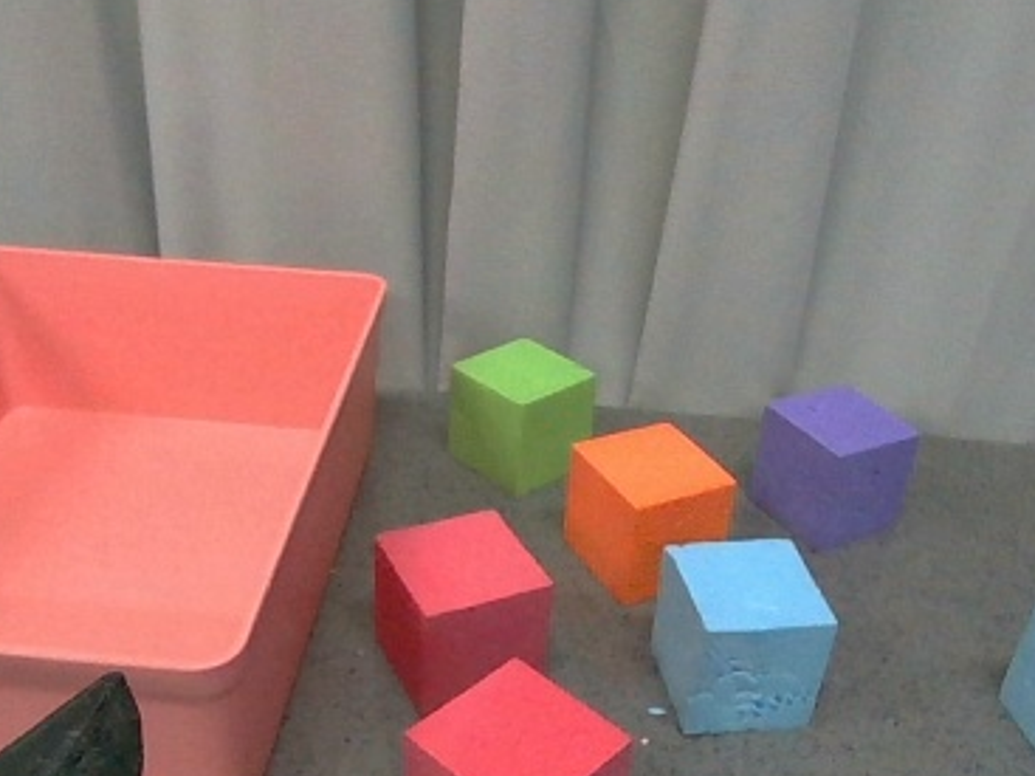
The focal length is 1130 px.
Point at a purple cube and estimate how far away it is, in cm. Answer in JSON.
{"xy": [833, 455], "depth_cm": 57.8}
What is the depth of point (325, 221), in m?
0.678
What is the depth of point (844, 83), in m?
0.599
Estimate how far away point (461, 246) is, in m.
0.668
